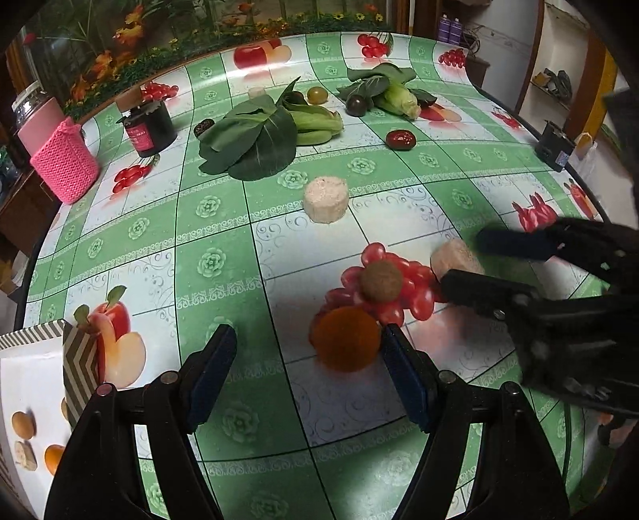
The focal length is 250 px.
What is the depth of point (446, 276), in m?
0.109
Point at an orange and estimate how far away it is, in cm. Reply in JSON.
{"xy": [346, 339], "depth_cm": 9.9}
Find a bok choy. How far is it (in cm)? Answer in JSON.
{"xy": [401, 100], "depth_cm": 21.5}
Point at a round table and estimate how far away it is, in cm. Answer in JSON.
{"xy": [224, 248], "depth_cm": 15.4}
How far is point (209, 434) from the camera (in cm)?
9.7
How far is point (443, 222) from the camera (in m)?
0.155
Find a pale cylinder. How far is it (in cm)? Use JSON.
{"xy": [326, 199], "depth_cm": 14.5}
